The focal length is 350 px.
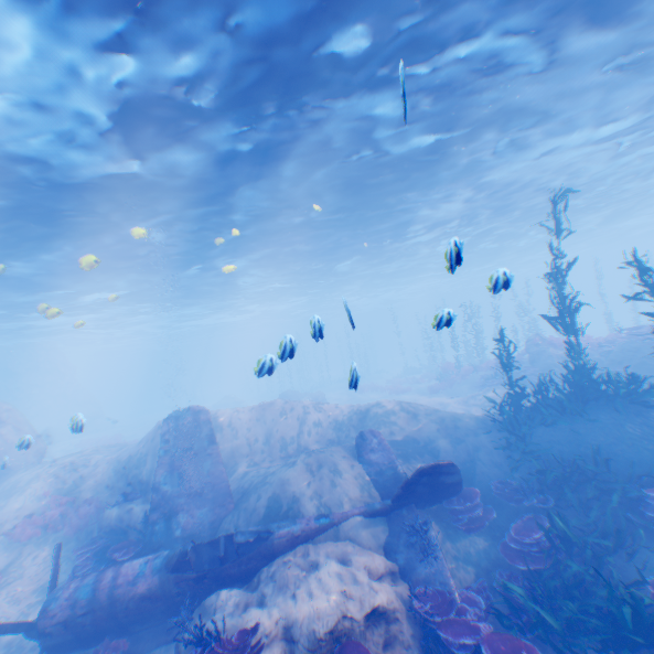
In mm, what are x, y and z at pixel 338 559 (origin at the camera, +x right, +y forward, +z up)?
(241, 8011, -5299)

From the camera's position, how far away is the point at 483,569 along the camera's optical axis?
8.50 m

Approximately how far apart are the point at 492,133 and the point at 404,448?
43.2 ft

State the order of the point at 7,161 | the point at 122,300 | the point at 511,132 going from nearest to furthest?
the point at 7,161 < the point at 511,132 < the point at 122,300

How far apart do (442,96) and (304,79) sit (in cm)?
489

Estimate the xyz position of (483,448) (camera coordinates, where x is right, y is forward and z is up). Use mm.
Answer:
(5011, 11419, -3899)

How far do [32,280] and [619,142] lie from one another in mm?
34014

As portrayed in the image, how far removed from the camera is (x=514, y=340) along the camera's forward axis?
31.4 m

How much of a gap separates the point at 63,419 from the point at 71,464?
103 feet

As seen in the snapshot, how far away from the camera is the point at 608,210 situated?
32.4 meters

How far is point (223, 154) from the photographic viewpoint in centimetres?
1259

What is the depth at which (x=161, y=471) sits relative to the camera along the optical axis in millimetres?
11964

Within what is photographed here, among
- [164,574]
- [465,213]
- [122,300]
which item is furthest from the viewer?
[122,300]

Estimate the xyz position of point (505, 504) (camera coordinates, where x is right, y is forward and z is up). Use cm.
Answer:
(500, 998, -498)

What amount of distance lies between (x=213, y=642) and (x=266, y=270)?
2687cm

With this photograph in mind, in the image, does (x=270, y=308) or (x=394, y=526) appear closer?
(x=394, y=526)

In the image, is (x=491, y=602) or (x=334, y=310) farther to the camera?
(x=334, y=310)

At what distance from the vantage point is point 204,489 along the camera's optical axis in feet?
37.3

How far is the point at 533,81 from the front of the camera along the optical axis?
39.1ft

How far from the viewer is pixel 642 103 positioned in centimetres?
1477

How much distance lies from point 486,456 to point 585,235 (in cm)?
4391

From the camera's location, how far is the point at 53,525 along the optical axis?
1339 centimetres
